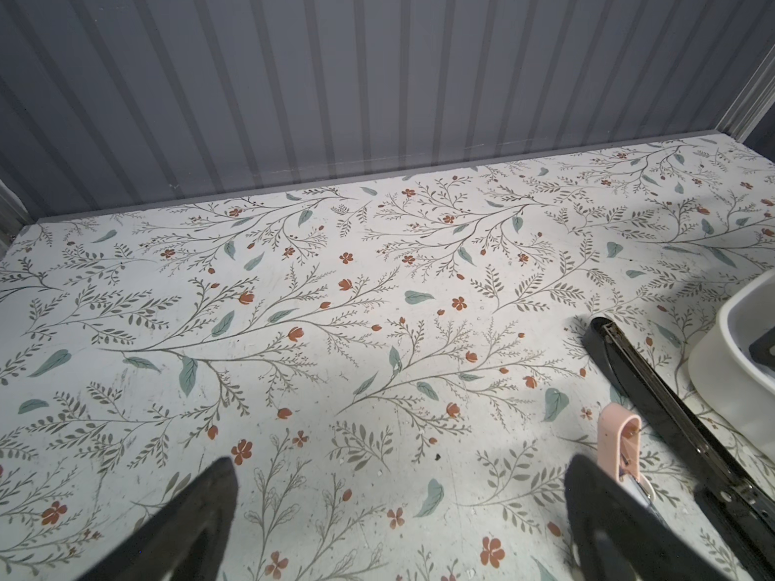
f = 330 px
the white tray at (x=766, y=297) lateral side relative to the gripper: right
fingertips to the white tray along approach axis: 20.2 centimeters
